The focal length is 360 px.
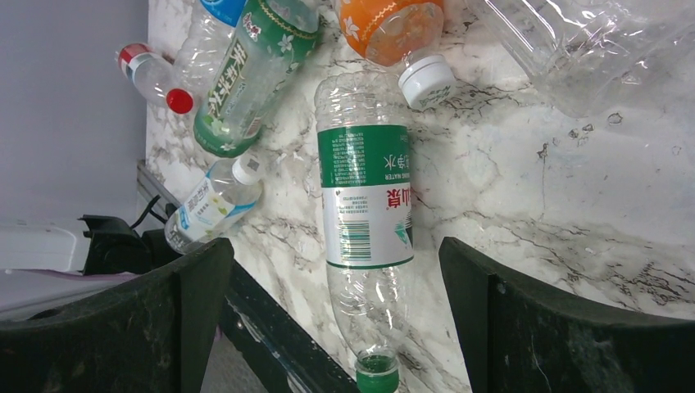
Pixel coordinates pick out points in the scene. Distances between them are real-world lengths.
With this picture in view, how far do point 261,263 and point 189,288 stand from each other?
331 mm

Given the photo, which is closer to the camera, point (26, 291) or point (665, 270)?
point (665, 270)

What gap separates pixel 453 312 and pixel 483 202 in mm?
114

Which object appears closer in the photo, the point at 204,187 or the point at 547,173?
the point at 547,173

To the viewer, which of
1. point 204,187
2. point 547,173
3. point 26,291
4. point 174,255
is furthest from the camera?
point 26,291

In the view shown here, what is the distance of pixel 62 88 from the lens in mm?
622

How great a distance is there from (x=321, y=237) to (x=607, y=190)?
0.234m

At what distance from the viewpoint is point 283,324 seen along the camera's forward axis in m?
0.414

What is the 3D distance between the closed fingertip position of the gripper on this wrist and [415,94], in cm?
10.4

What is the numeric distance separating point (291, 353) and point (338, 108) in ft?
0.993

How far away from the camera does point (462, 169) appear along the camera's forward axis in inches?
9.27

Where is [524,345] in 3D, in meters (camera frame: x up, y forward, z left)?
(-0.033, 0.079, -0.039)

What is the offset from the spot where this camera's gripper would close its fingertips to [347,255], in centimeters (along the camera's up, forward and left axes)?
(-1.8, 8.2, -0.5)

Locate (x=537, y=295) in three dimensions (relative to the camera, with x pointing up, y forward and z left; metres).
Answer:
(-0.023, 0.084, -0.045)

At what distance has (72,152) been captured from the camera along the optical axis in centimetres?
66.9

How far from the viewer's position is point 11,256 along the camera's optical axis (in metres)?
0.402

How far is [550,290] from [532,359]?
21 mm

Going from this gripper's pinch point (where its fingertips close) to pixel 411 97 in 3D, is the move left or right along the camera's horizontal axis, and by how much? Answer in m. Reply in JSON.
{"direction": "right", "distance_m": 0.042}

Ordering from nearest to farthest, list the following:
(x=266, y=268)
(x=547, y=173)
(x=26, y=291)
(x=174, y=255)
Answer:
(x=547, y=173), (x=266, y=268), (x=174, y=255), (x=26, y=291)

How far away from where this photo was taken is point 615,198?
178mm

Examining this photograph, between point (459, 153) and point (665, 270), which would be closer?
point (665, 270)

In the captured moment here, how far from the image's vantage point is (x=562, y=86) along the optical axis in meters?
0.190

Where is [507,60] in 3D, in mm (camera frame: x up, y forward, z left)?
(82, 209, -93)

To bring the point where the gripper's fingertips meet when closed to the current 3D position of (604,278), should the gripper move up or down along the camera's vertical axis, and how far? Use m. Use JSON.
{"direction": "down", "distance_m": 0.024}

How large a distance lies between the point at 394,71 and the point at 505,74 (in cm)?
6.8

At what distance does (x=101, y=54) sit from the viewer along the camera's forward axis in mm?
639

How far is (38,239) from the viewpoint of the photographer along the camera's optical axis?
1.358 feet
